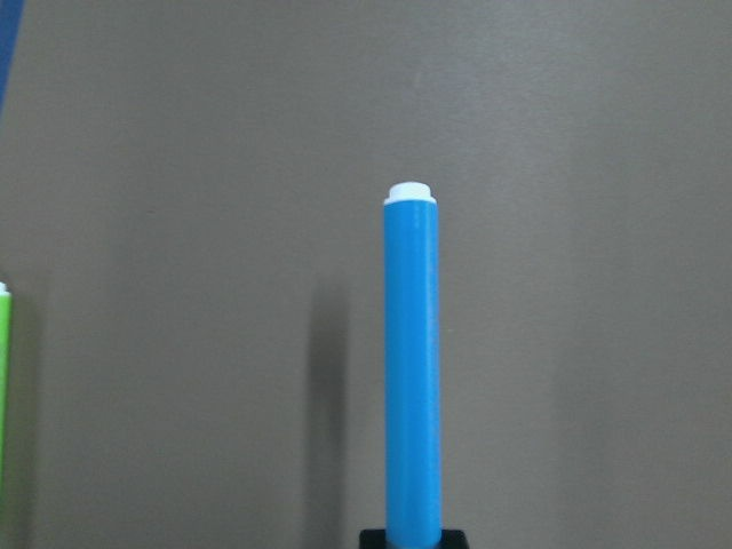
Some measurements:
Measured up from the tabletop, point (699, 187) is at 0.0 centimetres.
